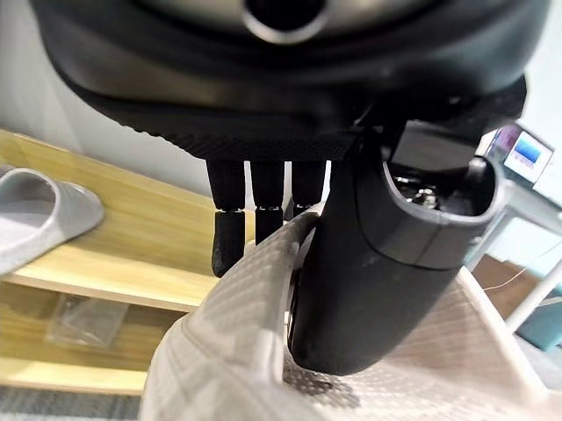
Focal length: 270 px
Estimate depth: the surface at (318, 157).
Answer: 3.5 in.
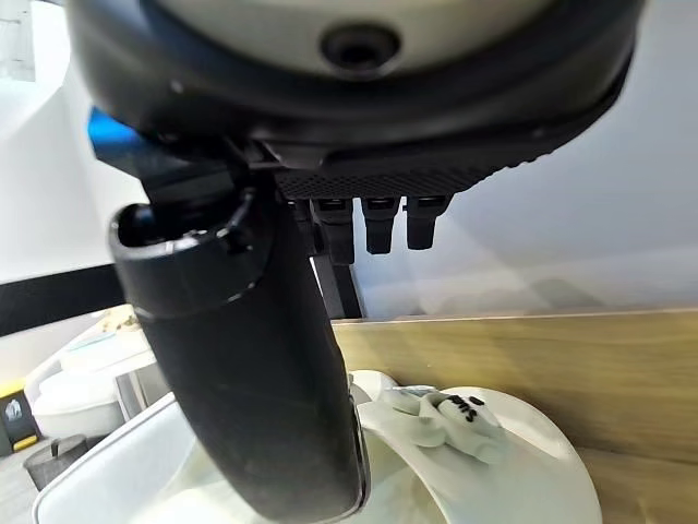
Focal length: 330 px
Estimate depth: the surface at (323, 252).
Answer: 8.6 in.
